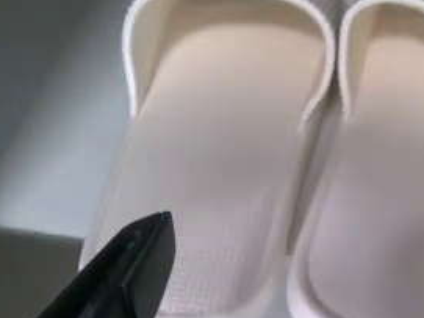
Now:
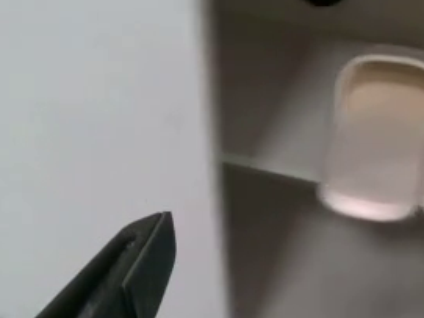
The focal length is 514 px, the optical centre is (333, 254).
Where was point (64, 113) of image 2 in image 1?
out of view
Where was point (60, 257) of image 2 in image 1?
out of view
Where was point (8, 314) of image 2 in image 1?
out of view
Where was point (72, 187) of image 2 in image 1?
out of view
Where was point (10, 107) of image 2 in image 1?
out of view
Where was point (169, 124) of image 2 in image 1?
out of view
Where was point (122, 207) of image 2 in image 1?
out of view
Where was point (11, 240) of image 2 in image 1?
out of view
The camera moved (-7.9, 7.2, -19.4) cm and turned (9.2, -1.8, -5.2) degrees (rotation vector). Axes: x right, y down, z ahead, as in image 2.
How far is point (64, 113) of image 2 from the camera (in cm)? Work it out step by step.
Same point in image 1: out of view, so can't triangulate
Depth ≈ 31.1 cm
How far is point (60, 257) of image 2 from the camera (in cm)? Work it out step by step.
Same point in image 1: out of view, so can't triangulate
Depth ≈ 41.2 cm
